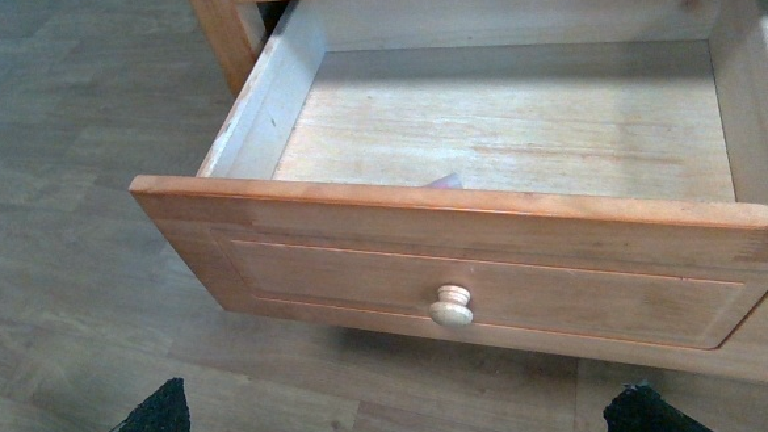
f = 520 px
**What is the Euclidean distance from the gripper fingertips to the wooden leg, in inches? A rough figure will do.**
That's about 15 in.

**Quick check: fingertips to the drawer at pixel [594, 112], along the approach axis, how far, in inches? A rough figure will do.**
13 in in the pointing direction.

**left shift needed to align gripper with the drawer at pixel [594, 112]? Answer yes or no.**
no

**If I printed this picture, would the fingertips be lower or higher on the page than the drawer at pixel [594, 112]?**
The fingertips are lower in the picture.

